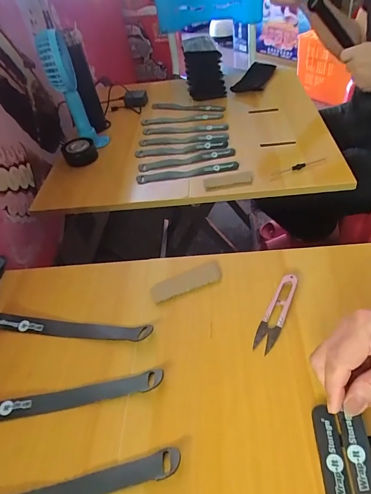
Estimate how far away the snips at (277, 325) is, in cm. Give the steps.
Endpoints: (291, 273), (256, 348)
True size ~ 9.1 cm
Apparent size = sqrt((291 - 256)**2 + (348 - 273)**2) = 83 px
Focal length ~ 330 px
Distance = focal length * true size / apparent size = 330 * 9.1 / 83 = 36.2 cm
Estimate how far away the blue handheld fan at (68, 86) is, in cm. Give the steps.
Endpoints: (43, 29), (98, 148)
True size ~ 26.1 cm
Apparent size = sqrt((98 - 43)**2 + (148 - 29)**2) = 131 px
Distance = focal length * true size / apparent size = 330 * 26.1 / 131 = 65.7 cm
